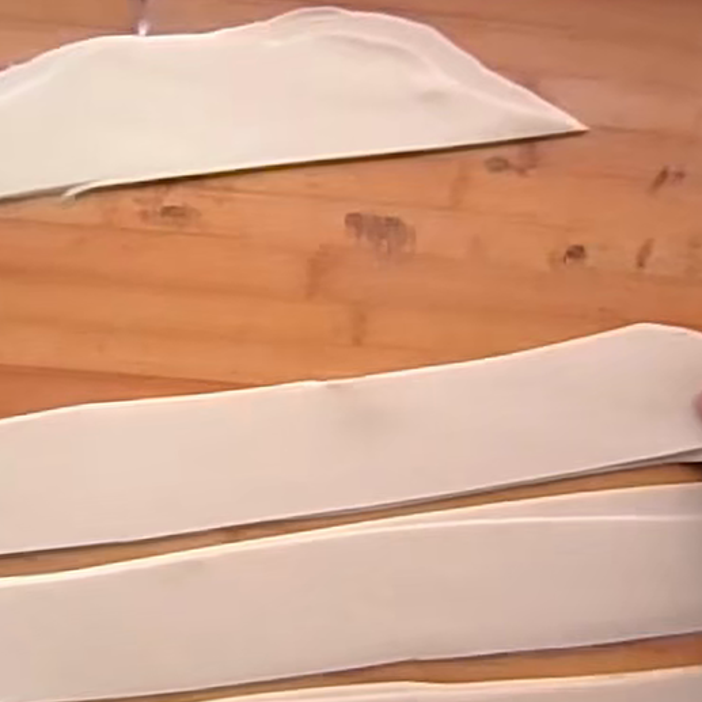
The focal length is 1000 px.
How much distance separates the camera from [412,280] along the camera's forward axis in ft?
1.55

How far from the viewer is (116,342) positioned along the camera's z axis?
447 mm

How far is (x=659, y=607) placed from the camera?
0.48 m

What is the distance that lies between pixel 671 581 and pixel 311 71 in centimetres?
29.2

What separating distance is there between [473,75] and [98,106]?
170mm

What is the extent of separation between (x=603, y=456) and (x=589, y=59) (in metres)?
0.19

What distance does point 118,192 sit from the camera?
1.494 feet

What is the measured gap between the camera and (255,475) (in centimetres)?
44.9

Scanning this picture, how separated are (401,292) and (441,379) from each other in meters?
0.04

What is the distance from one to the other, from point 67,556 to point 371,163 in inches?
8.96

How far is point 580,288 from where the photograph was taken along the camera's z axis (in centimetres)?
48.9

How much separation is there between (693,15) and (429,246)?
0.17 m

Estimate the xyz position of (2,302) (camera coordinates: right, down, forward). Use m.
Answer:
(-0.157, -0.022, 0.442)

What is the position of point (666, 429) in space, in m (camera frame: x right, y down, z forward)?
(0.147, 0.039, 0.482)

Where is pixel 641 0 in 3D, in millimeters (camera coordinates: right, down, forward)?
(135, -162, 503)

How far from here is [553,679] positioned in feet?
1.58

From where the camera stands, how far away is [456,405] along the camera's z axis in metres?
0.47

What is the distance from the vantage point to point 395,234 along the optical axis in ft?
1.55

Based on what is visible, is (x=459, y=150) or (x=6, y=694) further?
(x=459, y=150)
